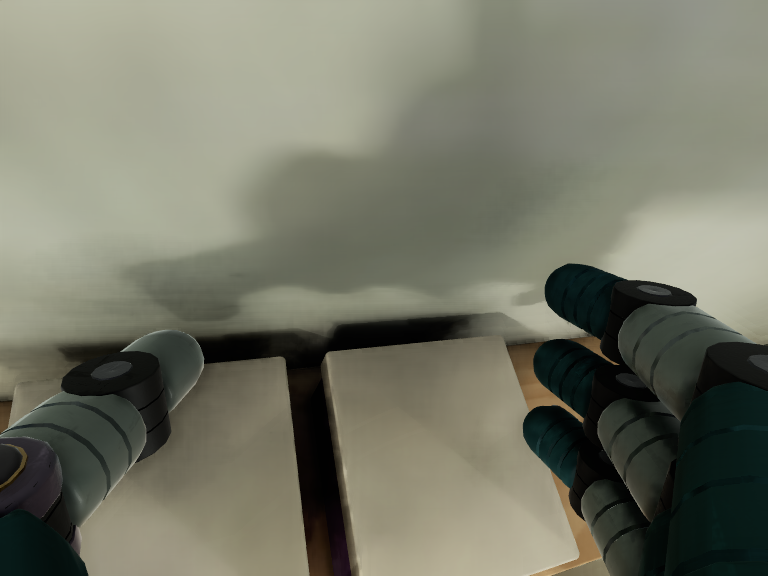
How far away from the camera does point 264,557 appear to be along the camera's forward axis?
0.199 m

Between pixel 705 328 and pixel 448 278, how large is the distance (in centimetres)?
14.4

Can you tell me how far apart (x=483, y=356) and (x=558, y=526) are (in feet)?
0.345

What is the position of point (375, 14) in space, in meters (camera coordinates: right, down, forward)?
(-0.002, -0.069, 0.109)

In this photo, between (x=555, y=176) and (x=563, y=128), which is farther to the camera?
(x=555, y=176)

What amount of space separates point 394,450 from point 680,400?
0.157m

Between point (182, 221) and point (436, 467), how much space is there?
0.183 metres

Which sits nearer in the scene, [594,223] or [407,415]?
[594,223]

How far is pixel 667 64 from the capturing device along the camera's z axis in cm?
14.3

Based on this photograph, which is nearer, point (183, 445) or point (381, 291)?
point (183, 445)

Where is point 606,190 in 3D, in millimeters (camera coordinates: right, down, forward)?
(106, -47, 205)

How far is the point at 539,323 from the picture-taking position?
1.220 ft

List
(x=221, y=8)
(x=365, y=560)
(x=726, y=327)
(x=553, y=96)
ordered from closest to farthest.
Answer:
(x=221, y=8) → (x=726, y=327) → (x=553, y=96) → (x=365, y=560)

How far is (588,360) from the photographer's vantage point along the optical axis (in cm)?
18.0

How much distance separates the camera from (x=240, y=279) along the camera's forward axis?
0.207 meters

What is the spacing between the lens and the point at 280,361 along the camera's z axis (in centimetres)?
24.6

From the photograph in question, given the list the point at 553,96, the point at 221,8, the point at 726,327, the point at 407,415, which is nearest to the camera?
the point at 221,8

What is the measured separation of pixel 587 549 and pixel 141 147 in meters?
0.395

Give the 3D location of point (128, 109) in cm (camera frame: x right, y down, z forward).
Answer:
(-7.0, -4.9, 11.7)

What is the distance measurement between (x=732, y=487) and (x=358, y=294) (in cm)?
19.5

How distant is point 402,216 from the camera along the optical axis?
18.9 cm

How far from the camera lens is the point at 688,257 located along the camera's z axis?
1.005 ft

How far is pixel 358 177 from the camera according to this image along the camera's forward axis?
161 millimetres
